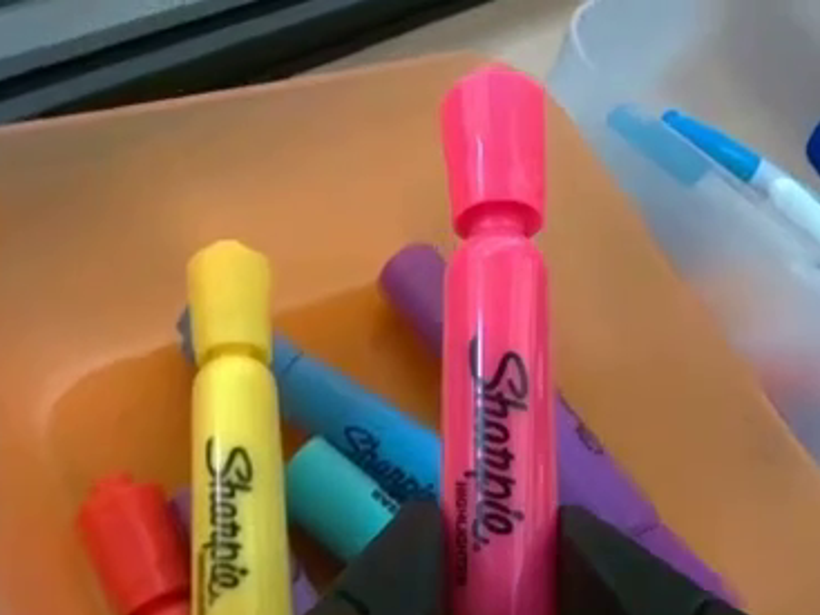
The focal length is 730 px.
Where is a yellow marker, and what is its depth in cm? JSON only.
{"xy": [240, 511], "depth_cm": 12.8}
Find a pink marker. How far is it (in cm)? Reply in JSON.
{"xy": [497, 392], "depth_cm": 10.0}
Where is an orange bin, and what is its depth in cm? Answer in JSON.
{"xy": [41, 220], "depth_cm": 13.4}
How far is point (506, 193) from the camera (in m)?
0.110
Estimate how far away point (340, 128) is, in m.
0.155
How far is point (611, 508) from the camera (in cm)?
15.5
